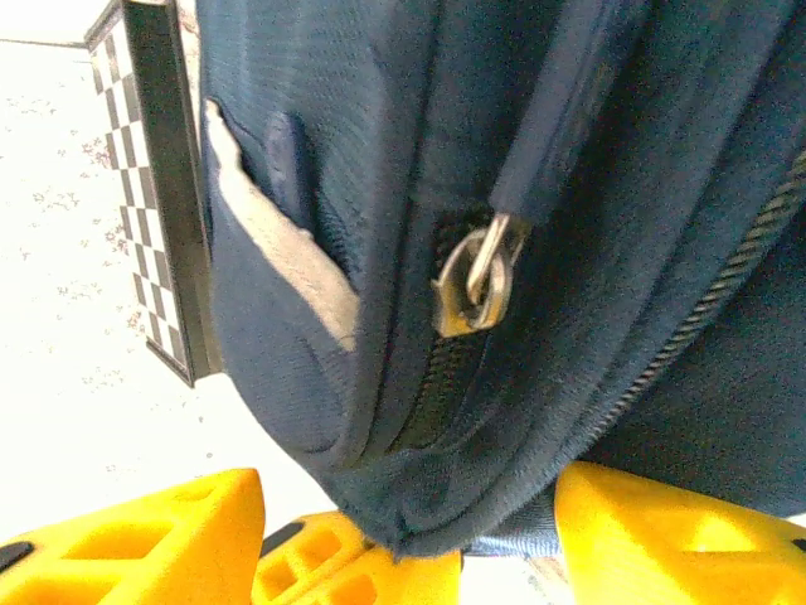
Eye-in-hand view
<question>In a pixel editor, which arrow, right or left, would you hold to drag a marker placed on the zipper teeth at (693, 324) over to the zipper slider at (460, 289)? Format: JSON</question>
<answer>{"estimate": "left"}</answer>
<question>If the two vertical halves of the frame changed places, would the zipper teeth at (693, 324) be found to the left of the centre line? Format: JSON</question>
<answer>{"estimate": "yes"}</answer>
